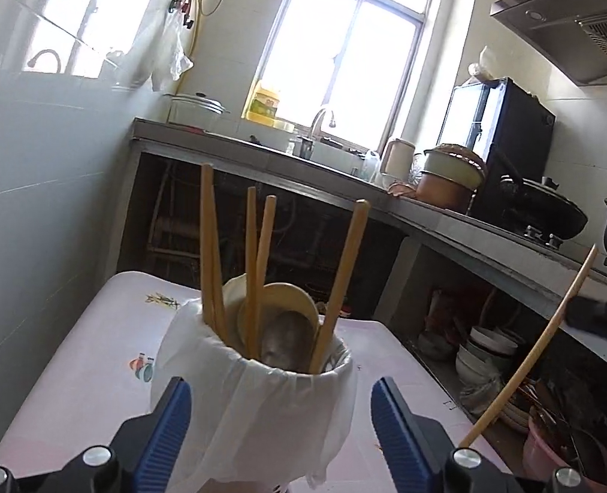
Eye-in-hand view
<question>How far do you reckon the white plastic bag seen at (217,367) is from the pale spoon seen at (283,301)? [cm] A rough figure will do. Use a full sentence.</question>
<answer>Measured in 3D, the distance from the white plastic bag seen at (217,367) to the pale spoon seen at (283,301) is 8cm.</answer>
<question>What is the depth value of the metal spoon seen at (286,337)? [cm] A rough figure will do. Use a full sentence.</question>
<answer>Relative to the camera, the metal spoon seen at (286,337) sits at a depth of 25cm.</answer>
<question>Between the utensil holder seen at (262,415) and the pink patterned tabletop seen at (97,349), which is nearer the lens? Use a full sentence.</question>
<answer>For the pink patterned tabletop seen at (97,349) versus the utensil holder seen at (262,415), closer to the camera is the utensil holder.</answer>
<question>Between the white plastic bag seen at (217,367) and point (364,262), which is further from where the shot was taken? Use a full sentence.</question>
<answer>Checking point (364,262) against the white plastic bag seen at (217,367), the farther from the camera turns out to be point (364,262).</answer>
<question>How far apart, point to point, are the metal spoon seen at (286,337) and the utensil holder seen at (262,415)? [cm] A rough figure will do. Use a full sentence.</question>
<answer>Measured point to point, the metal spoon seen at (286,337) and the utensil holder seen at (262,415) are 8cm apart.</answer>
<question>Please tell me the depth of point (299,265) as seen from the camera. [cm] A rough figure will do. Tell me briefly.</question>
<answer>The camera's distance to point (299,265) comes out to 161cm.</answer>
